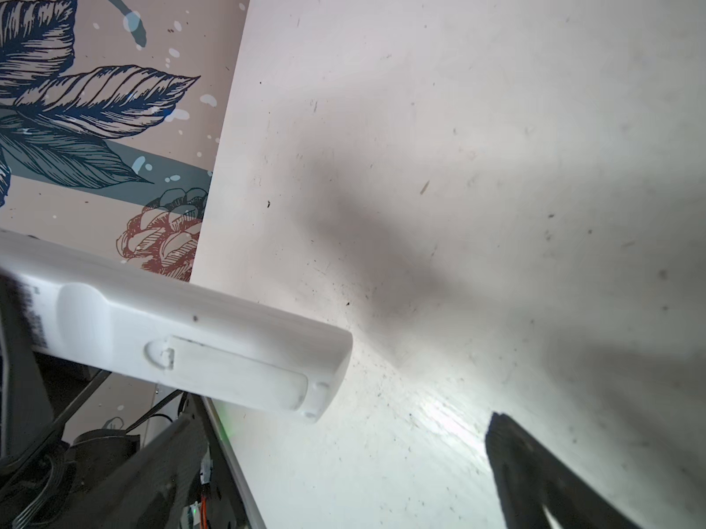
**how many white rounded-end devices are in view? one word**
one

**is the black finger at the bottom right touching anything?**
no, it isn't touching any object.

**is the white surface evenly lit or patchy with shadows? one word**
patchy

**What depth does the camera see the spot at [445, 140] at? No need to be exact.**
7 inches

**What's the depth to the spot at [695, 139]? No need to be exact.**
4 inches

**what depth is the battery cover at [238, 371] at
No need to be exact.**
5 inches

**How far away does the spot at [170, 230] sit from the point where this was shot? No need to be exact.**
21 inches

